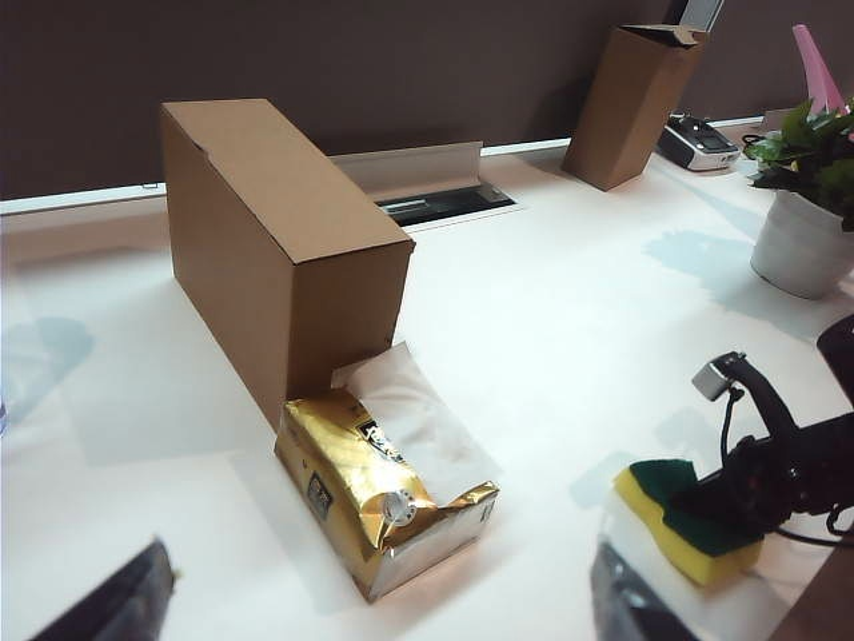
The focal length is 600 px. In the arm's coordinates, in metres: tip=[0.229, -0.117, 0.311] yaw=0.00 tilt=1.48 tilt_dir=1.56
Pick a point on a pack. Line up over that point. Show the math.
Pack: pixel (388, 496)
Spot straight below the gripper: below the picture
Gap right in the picture ≈ 0.011 m
Gap up in the picture ≈ 0.197 m
Picture right, in the arm's axes = (cos(yaw), sin(yaw)) = (cos(0.00), sin(0.00)) = (1.000, 0.000)
Picture up, in the arm's axes = (-sin(yaw), cos(yaw)) = (0.000, 1.000)
Move = gap right · picture right + gap up · picture up = 0.011 · (1.000, 0.000) + 0.197 · (0.000, 1.000) = (0.011, 0.197) m
Target = tip + move = (0.229, -0.117) + (0.011, 0.197) = (0.240, 0.080) m
Length of the move = √(0.011² + 0.197²) = 0.197 m
Lined up to begin with (within 0.02 m)? 0.197 ≥ 0.02, so no
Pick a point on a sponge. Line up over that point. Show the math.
Sponge: pixel (675, 529)
Spot straight below the gripper: below the picture
Gap right in the picture ≈ 0.238 m
Gap up in the picture ≈ 0.246 m
Picture right, in the arm's axes = (cos(yaw), sin(yaw)) = (cos(0.00), sin(0.00)) = (1.000, 0.000)
Picture up, in the arm's axes = (-sin(yaw), cos(yaw)) = (0.000, 1.000)
Move = gap right · picture right + gap up · picture up = 0.238 · (1.000, 0.000) + 0.246 · (0.000, 1.000) = (0.238, 0.246) m
Target = tip + move = (0.229, -0.117) + (0.238, 0.246) = (0.467, 0.129) m
Length of the move = √(0.238² + 0.246²) = 0.342 m
Lined up to begin with (within 0.02 m)? 0.342 ≥ 0.02, so no
